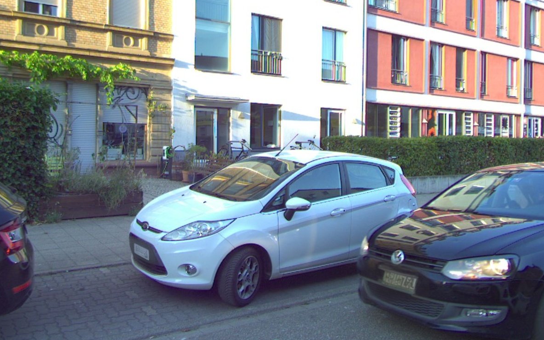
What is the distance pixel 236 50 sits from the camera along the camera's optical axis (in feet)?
58.6

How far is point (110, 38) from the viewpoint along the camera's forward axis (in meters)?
14.7

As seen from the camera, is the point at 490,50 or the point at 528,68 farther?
the point at 528,68

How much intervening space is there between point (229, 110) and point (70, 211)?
1058 centimetres

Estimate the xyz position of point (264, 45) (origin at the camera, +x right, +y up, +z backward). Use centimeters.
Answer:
(-34, 502, -1892)

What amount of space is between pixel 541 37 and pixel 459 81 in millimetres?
10052

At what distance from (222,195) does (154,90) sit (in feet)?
39.4

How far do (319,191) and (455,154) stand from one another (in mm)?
11231

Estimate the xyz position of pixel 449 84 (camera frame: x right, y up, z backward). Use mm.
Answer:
(9895, 4706, -27095)

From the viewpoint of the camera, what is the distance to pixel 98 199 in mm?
8090

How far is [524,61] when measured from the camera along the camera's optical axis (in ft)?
107

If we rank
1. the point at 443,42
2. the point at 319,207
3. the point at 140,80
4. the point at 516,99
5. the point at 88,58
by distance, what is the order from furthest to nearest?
the point at 516,99, the point at 443,42, the point at 140,80, the point at 88,58, the point at 319,207

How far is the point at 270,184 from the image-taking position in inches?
191

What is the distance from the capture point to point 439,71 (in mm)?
26632

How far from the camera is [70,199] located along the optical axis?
7.75m

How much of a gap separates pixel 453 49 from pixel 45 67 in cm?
2291

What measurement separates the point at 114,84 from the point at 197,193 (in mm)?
11591

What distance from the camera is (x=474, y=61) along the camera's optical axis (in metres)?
28.6

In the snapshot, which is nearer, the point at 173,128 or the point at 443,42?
the point at 173,128

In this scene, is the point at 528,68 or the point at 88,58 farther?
the point at 528,68

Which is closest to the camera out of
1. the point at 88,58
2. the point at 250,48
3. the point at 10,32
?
the point at 10,32

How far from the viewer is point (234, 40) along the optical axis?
17773 millimetres

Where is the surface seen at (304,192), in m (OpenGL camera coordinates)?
(0.36, -0.24, -5.32)
